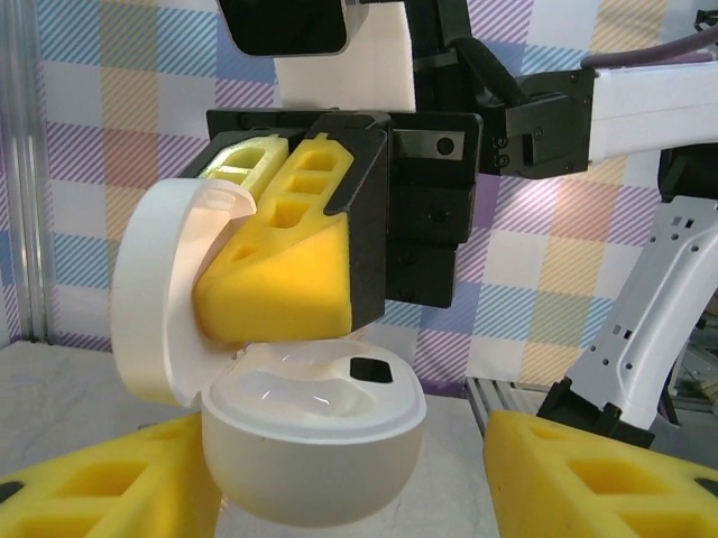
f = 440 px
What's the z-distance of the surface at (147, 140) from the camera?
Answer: Roughly 67.8 cm from the viewpoint.
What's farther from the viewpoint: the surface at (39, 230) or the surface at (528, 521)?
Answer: Farther: the surface at (39, 230)
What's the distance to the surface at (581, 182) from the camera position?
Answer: The camera is 65.3 cm from the surface at (581, 182).
